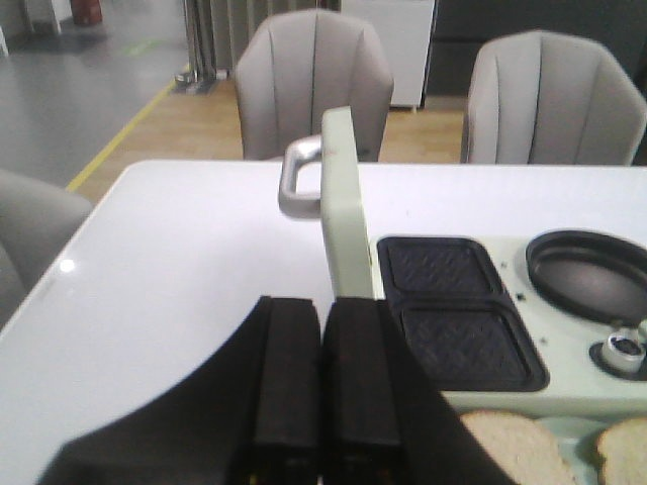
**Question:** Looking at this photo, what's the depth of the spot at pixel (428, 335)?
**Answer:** 50.7 cm

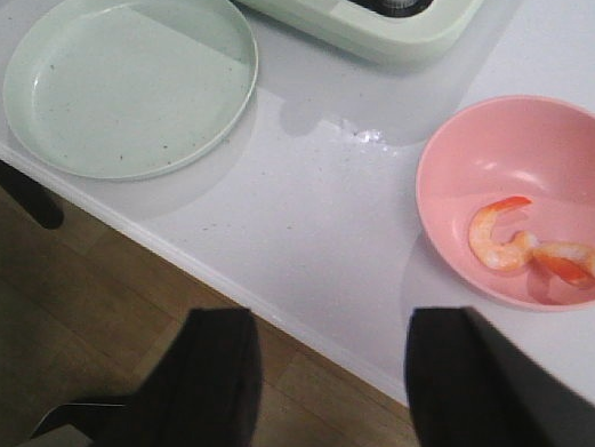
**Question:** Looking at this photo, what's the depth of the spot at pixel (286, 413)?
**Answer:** 107.1 cm

